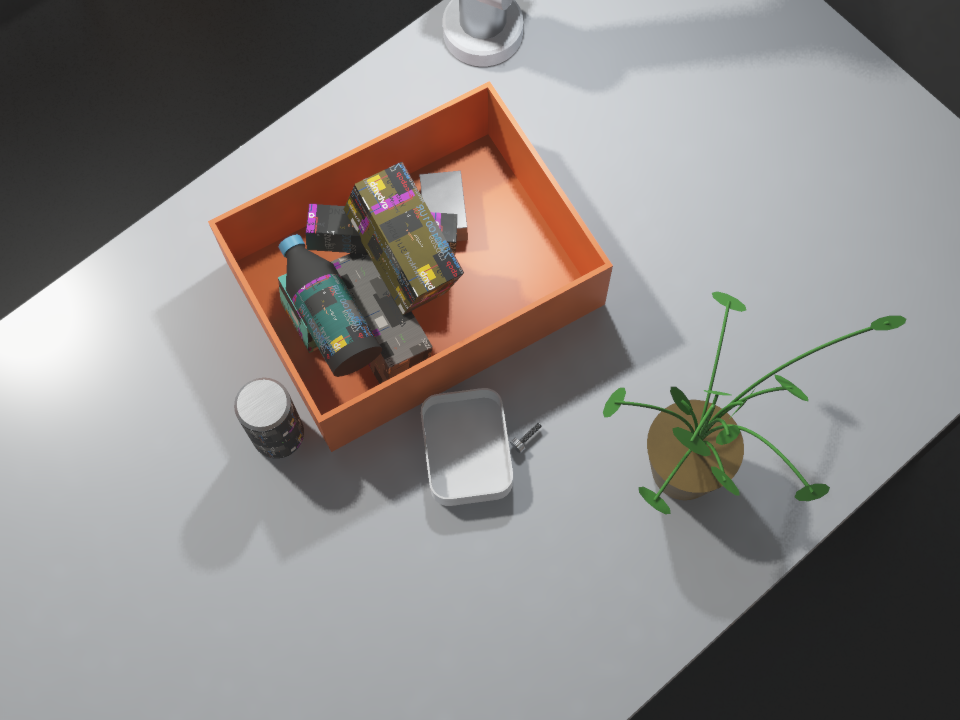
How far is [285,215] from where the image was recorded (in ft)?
5.453

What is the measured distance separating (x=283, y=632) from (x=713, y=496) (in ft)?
1.787

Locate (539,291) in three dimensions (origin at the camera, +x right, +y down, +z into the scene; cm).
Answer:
(7.7, -8.9, 167.8)

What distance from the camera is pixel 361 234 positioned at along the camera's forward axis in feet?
5.128

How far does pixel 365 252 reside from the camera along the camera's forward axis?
5.239ft

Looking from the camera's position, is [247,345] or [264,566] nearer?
[264,566]

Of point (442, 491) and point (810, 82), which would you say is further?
point (810, 82)

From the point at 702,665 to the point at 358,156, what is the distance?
1.271 m

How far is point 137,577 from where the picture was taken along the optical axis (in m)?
1.556

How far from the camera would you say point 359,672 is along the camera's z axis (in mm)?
1513

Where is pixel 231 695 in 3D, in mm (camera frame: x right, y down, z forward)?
(-290, 391, 1506)

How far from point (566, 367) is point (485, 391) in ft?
0.375

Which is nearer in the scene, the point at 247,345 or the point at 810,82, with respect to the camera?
the point at 247,345

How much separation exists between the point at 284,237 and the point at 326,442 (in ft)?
0.972

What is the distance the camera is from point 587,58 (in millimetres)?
1805

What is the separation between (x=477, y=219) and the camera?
5.628 ft

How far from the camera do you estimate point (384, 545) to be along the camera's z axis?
156.6 cm
